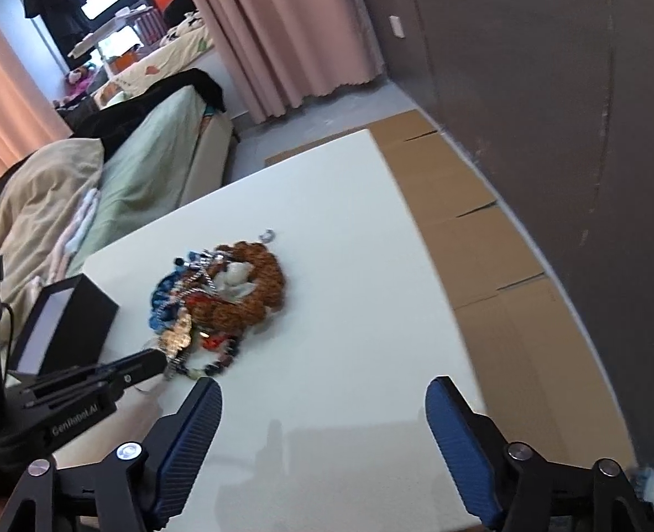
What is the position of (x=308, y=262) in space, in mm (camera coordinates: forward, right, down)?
(255, -14, -2)

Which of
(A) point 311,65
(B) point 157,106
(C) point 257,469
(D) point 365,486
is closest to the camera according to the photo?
(D) point 365,486

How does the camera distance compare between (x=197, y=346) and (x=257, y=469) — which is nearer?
(x=257, y=469)

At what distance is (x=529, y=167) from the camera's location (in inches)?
24.22

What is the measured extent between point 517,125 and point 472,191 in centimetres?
29.0

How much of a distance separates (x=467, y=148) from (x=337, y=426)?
0.997m

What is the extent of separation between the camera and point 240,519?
0.143 metres

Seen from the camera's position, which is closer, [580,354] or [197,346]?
[197,346]

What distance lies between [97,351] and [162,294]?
3.97 inches

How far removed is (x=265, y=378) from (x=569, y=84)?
0.569 meters

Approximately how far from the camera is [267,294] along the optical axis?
0.738ft

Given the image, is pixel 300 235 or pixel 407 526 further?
pixel 300 235

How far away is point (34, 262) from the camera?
0.447 metres

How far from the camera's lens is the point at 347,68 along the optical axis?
4.812ft

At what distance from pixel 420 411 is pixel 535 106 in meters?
0.611

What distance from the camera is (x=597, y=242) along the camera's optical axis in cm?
44.2

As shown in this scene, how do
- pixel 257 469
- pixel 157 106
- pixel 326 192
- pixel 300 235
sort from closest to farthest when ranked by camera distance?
pixel 257 469 < pixel 300 235 < pixel 326 192 < pixel 157 106

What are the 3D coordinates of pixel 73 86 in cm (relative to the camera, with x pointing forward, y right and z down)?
(179.9, -191.4, -143.5)

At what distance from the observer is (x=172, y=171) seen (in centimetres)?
83.5

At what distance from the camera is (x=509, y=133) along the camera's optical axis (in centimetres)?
64.8

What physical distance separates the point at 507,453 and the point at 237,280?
21.5 centimetres

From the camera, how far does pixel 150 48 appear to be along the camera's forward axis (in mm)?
1714

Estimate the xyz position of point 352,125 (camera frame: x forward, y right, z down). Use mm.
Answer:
(1358, 110, -595)
